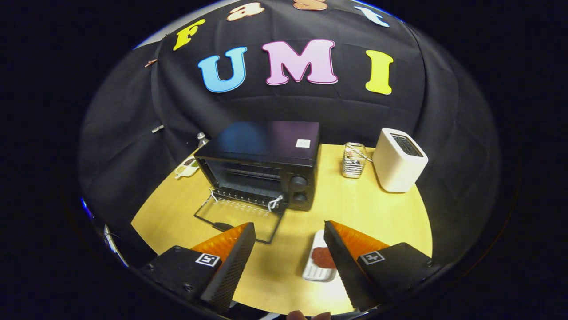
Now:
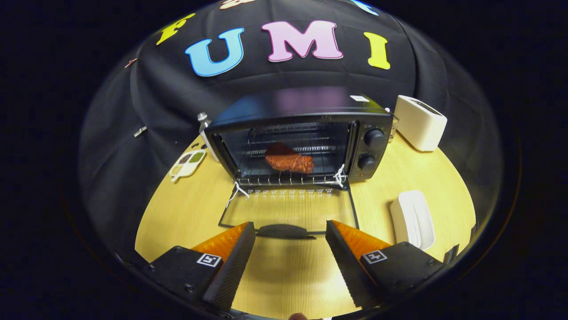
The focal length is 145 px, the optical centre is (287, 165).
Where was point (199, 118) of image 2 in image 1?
[199, 137]
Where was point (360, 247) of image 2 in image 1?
on the gripper
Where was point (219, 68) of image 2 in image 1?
[225, 86]
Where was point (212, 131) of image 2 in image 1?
[198, 156]
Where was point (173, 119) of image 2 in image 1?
[186, 124]
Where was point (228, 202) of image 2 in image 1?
[204, 202]
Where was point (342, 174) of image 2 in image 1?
[281, 202]
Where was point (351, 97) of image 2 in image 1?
[298, 141]
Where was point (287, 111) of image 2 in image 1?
[239, 154]
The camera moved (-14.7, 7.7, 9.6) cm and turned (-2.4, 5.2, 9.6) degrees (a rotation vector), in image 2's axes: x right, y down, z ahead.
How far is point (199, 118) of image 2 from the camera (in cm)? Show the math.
In image 1: (199, 137)
Lens distortion: too large to triangulate
Depth: about 33.8 cm
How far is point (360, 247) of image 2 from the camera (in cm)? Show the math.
In image 1: it moves with the camera, so can't triangulate
Depth: about 8.1 cm
